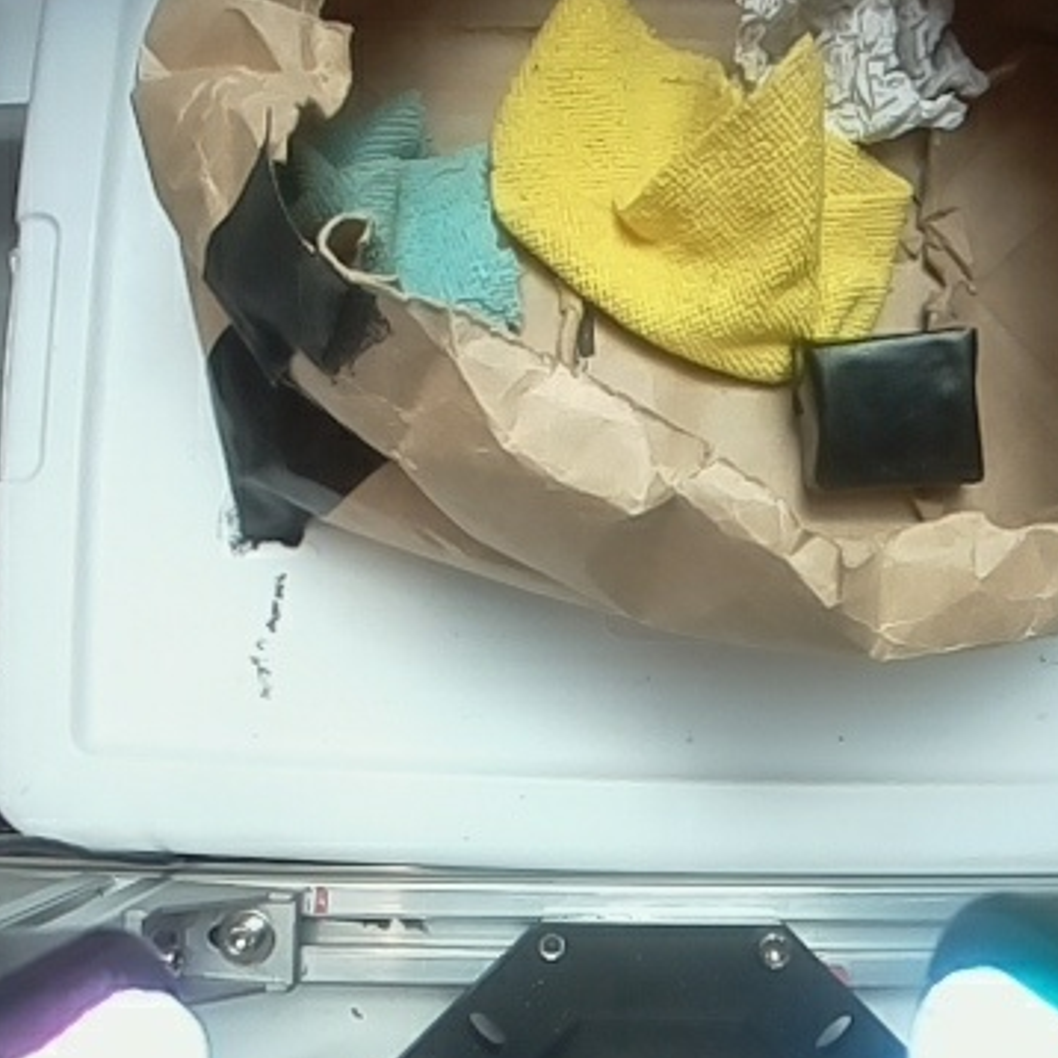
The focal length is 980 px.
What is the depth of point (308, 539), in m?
0.277
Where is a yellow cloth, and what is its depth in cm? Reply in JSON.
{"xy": [704, 208], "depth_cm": 25.2}
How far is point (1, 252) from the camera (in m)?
0.287
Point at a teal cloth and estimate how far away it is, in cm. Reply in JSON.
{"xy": [362, 164], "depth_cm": 27.0}
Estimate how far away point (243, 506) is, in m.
0.276
